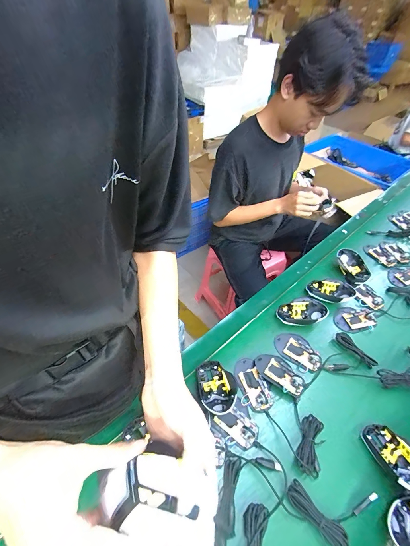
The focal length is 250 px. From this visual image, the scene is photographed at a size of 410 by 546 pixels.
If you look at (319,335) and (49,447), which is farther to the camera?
(319,335)

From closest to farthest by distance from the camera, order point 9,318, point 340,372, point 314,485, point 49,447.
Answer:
1. point 9,318
2. point 49,447
3. point 314,485
4. point 340,372

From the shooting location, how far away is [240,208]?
952 millimetres

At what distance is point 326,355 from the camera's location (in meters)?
0.579

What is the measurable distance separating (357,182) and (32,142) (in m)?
1.518

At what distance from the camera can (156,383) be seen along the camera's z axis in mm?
290

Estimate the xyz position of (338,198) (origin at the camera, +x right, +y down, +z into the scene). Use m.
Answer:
(0.725, -0.408, 1.366)

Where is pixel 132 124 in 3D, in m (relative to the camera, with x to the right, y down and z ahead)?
(-0.059, -0.122, 0.206)

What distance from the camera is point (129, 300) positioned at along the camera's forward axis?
344 mm

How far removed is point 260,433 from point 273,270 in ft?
2.806

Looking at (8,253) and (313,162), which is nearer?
(8,253)

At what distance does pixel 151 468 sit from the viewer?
0.238 m

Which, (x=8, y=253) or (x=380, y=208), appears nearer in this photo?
(x=8, y=253)

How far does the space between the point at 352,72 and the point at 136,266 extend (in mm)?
674

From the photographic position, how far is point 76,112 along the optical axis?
16.8cm

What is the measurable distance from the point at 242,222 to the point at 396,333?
0.608 m

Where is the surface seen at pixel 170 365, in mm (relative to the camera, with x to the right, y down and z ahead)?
(-42, 113, 305)

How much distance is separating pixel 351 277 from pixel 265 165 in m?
0.453

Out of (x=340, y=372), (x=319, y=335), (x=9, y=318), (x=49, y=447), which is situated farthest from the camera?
(x=319, y=335)

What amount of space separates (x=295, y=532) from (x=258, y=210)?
84.0cm

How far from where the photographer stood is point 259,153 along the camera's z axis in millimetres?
820

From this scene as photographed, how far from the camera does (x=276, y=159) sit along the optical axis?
2.826ft

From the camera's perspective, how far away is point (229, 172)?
32.37 inches
